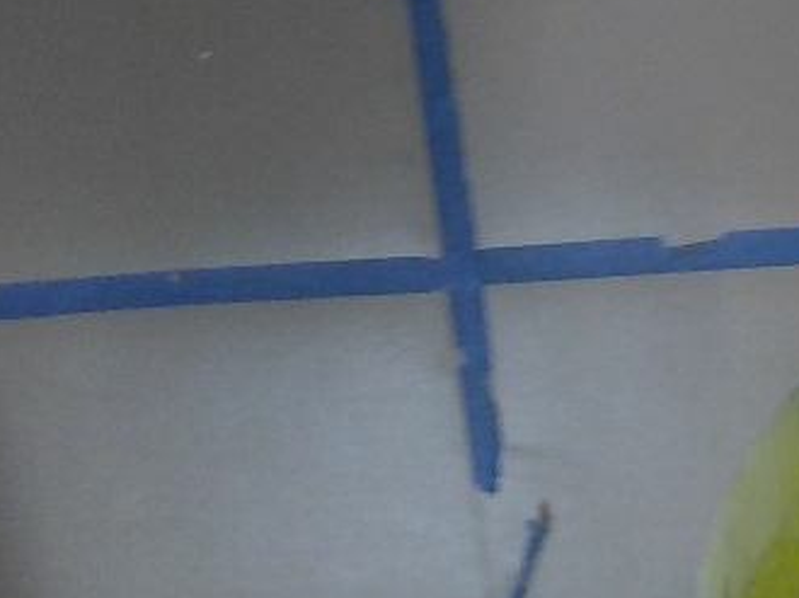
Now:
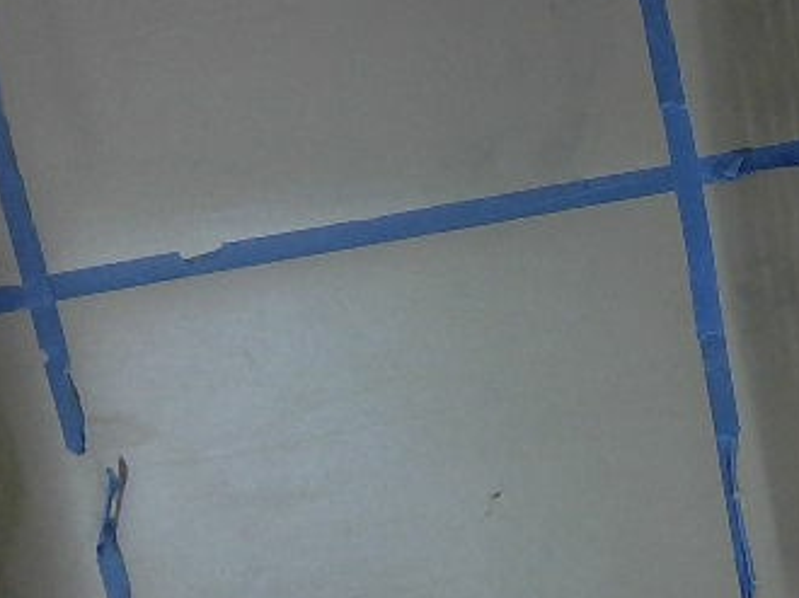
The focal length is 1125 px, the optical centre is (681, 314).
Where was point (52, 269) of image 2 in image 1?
[484, 242]
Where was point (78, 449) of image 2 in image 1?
[489, 487]
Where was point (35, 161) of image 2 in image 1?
[482, 89]
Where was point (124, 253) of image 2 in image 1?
[588, 230]
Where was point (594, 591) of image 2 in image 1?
out of view
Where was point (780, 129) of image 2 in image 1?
out of view
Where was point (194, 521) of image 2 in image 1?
out of view
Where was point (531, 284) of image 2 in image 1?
out of view
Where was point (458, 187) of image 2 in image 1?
out of view
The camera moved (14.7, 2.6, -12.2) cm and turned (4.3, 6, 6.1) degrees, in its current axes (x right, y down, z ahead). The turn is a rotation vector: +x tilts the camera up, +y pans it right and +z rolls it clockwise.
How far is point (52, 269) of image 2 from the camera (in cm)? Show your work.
Match in image 1: (484, 242)
Lens distortion: small
With the camera's turn undone = (484, 242) rotated by (-4.3, -6, -6.1) degrees = (358, 354)
Shift in x = 358 − 52 = 306 px
Pixels from centre = 358 − 681 = -323 px
Depth = (focal length × move right − pixels from centre × move ahead) / shift = (1125 × 14.7 − (-323) × (-12.2)) / 306 = (16537.5 − 3940.6) / 306 = 12596.9 / 306 = 41.2 cm
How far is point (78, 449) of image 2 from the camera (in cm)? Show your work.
Match in image 1: (489, 487)
Lens distortion: small
With the camera's turn undone = (489, 487) rotated by (-4.3, -6, -6.1) degrees = (386, 606)
Shift in x = 386 − 78 = 308 px
Pixels from centre = 386 − 681 = -295 px
Depth = (focal length × move right − pixels from centre × move ahead) / shift = (1125 × 14.7 − (-295) × (-12.2)) / 308 = (16537.5 − 3599) / 308 = 12938.5 / 308 = 42.0 cm
